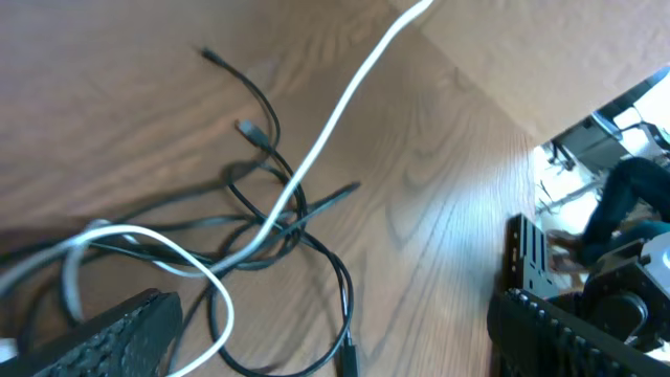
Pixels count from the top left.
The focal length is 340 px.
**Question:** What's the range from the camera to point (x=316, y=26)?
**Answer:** 54.1 centimeters

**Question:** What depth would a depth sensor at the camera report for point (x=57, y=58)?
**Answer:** 28.2 centimeters

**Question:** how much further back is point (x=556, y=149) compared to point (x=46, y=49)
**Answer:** 231.8 centimeters

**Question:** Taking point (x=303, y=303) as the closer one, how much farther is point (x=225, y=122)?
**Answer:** 5.3 centimeters

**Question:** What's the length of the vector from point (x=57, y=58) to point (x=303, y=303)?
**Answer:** 29.3 centimeters

